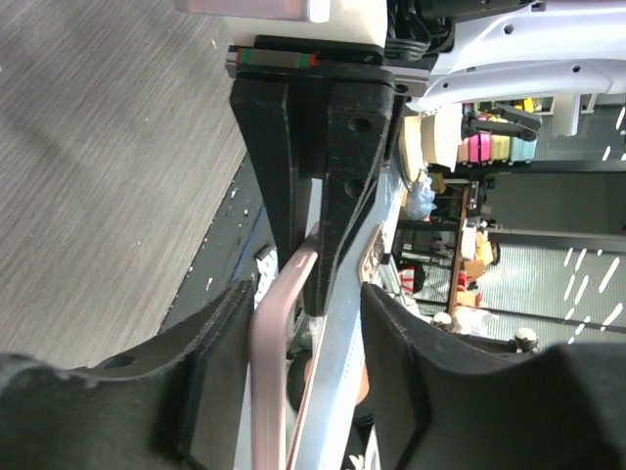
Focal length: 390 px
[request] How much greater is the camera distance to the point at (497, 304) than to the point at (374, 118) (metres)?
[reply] 3.90 metres
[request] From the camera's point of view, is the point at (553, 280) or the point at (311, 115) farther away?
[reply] the point at (553, 280)
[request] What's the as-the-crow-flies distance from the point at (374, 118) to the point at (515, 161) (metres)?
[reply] 4.92 metres
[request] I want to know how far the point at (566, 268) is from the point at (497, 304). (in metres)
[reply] 0.78 metres
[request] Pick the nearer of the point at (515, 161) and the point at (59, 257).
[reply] the point at (59, 257)
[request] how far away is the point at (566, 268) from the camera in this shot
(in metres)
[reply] 3.94 metres
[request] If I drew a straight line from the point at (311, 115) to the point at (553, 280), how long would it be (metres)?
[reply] 4.55 metres
